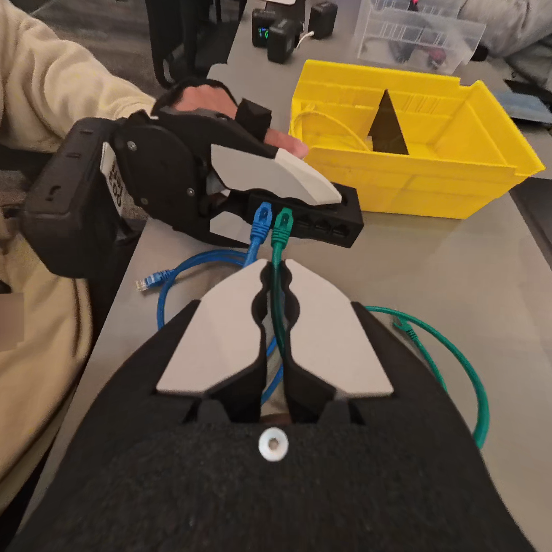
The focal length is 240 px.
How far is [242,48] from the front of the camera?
619 mm

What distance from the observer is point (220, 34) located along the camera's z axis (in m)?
1.03

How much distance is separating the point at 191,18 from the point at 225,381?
109.4 cm

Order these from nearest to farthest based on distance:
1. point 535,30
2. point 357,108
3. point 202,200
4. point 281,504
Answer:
1. point 281,504
2. point 202,200
3. point 357,108
4. point 535,30

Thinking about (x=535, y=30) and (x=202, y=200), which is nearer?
(x=202, y=200)

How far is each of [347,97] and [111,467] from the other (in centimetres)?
51.2

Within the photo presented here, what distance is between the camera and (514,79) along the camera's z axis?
81.3 centimetres

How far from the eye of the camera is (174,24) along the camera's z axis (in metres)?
0.88

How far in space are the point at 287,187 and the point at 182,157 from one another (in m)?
0.07

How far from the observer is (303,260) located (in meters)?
0.32

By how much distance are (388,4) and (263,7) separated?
1.261 feet

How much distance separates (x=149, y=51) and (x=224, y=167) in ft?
8.75

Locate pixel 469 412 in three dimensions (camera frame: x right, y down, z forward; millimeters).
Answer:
(200, 141, 245)

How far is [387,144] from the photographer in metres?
0.37

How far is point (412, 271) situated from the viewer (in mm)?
323

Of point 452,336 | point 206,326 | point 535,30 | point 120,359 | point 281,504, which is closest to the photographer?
point 281,504

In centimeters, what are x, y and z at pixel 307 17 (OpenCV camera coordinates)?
(10.3, -83.2, 78.0)

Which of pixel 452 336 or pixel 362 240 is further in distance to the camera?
pixel 362 240

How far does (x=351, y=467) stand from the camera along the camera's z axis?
0.149 ft

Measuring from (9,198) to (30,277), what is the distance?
0.69 meters

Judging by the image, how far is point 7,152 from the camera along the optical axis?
32.7 cm

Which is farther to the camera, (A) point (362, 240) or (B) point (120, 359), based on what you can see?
(A) point (362, 240)

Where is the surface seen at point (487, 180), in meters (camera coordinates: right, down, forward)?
(0.264, -0.119, 0.298)
